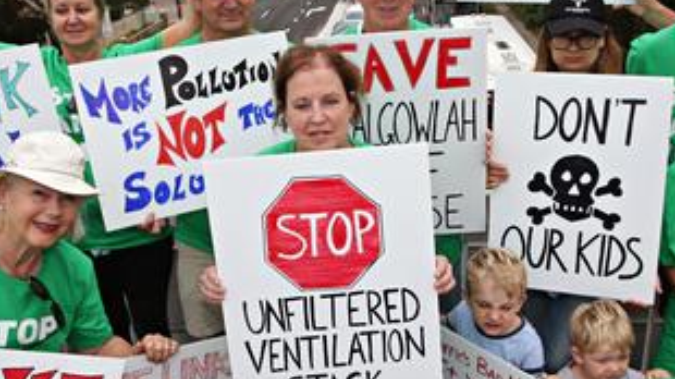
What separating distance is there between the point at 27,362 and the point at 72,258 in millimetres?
388

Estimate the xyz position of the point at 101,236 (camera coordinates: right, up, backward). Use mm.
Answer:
(-1022, -200, -3288)

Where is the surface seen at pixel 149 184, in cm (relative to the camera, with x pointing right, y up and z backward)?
(-76, 3, -305)

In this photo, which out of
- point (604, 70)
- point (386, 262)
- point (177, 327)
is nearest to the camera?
point (386, 262)

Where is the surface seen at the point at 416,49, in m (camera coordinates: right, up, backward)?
(0.34, 0.59, -3.02)

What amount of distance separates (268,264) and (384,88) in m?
1.00

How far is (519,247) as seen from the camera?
2.91 metres

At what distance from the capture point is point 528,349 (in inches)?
108

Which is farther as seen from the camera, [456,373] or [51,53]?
[51,53]

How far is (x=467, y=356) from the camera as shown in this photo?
2.78m

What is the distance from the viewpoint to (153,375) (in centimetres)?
275

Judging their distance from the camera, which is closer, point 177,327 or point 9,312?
point 9,312

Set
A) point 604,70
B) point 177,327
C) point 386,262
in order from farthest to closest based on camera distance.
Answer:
point 177,327 > point 604,70 > point 386,262

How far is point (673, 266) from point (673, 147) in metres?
0.67

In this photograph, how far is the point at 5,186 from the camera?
2.40 meters

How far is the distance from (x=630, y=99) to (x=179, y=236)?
192 cm

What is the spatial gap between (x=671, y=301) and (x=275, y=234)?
5.25 ft

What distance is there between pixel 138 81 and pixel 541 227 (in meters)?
1.71

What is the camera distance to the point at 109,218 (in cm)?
301

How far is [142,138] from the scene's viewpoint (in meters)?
3.02

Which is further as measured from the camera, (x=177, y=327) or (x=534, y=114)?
(x=177, y=327)

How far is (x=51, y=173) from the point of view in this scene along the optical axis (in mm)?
2299

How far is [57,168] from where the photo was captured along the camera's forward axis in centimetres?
231
